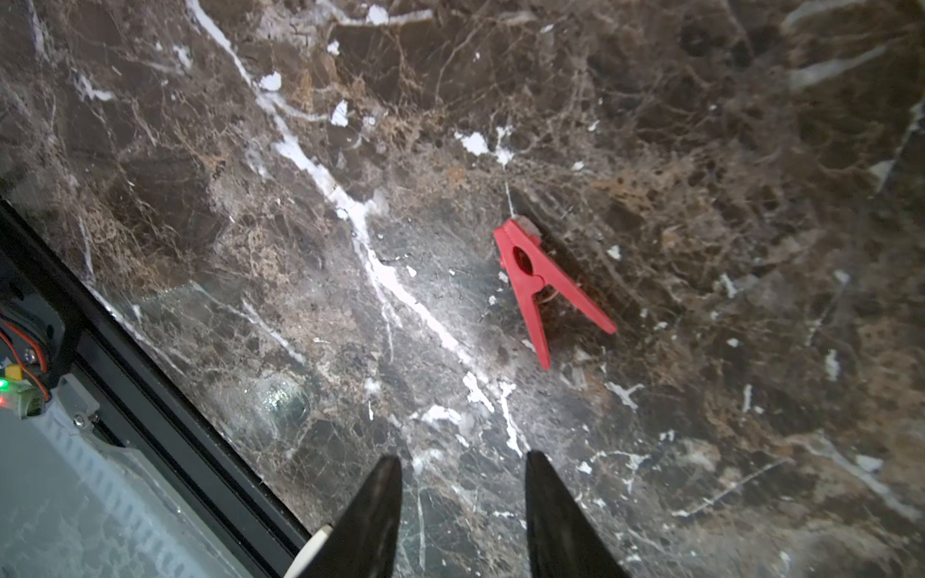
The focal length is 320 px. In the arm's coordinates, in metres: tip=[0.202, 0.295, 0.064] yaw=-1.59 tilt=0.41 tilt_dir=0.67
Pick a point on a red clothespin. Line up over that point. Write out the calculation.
Red clothespin: at (531, 268)
Where the gripper would land: (494, 389)
Error right in the image ≈ 0.015 m
Error up in the image ≈ 0.052 m
Image right, in the arm's axes = (cos(yaw), sin(yaw)) = (cos(-1.59), sin(-1.59)) = (-0.019, -1.000)
Image up, in the arm's axes = (-sin(yaw), cos(yaw)) = (1.000, -0.019)
Move = error right × image right + error up × image up = 0.015 × (-0.019, -1.000) + 0.052 × (1.000, -0.019) = (0.052, -0.016) m
Goal = tip + move = (0.202, 0.295) + (0.052, -0.016) = (0.254, 0.279) m
Length of the move = √(0.052² + (-0.016)²) = 0.054 m
Lined up already (within 0.02 m)? 0.054 ≥ 0.02, so no
